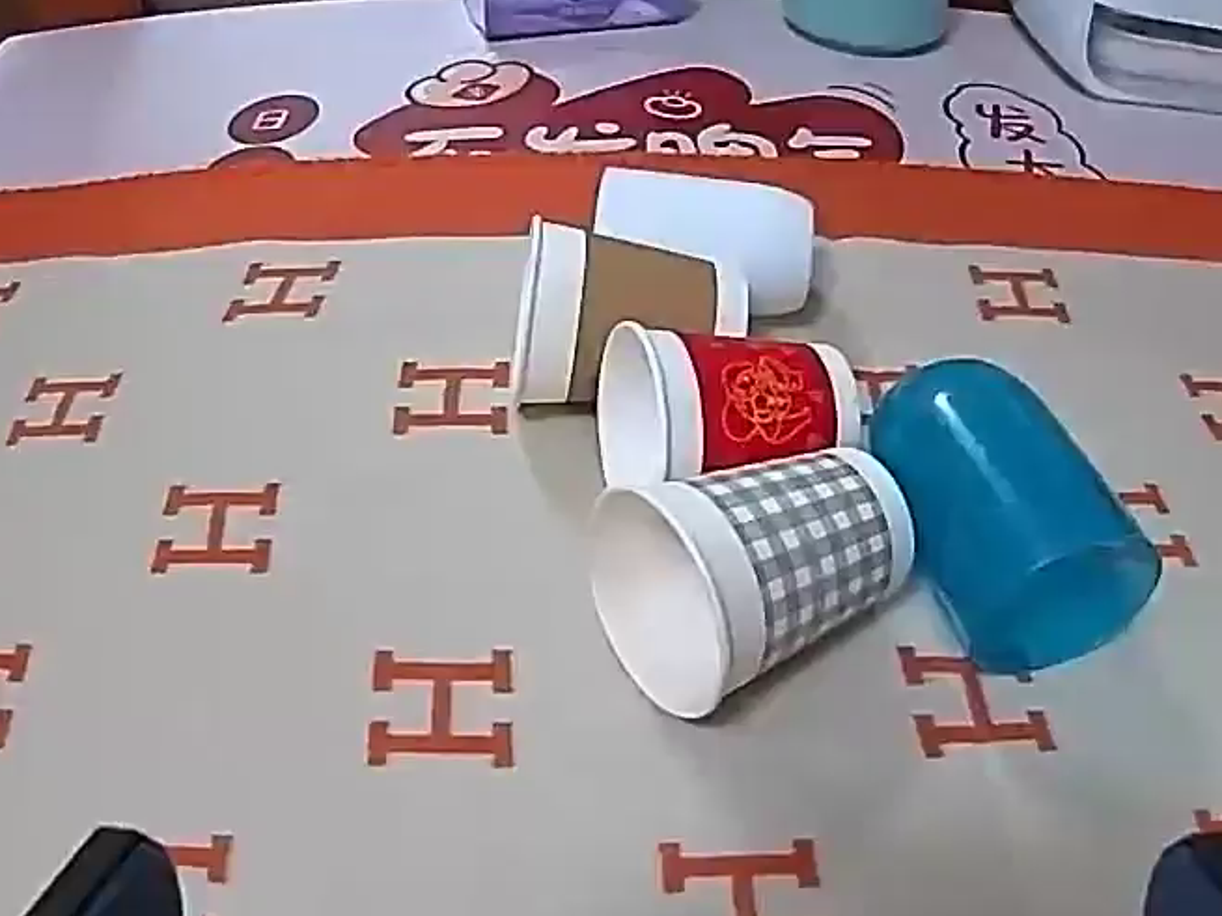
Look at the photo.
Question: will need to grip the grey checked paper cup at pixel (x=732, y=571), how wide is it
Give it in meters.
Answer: Maybe 0.059 meters.

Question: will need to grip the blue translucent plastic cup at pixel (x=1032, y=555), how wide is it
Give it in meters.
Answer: Maybe 0.065 meters.

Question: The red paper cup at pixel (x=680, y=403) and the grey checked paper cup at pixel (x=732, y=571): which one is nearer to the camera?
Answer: The grey checked paper cup is closer.

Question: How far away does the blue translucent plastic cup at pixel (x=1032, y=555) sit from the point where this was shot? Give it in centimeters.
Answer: The camera is 33.6 centimeters from the blue translucent plastic cup at pixel (x=1032, y=555).

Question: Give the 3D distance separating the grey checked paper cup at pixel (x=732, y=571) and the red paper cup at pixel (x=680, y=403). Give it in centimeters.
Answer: About 7.2 centimeters apart.

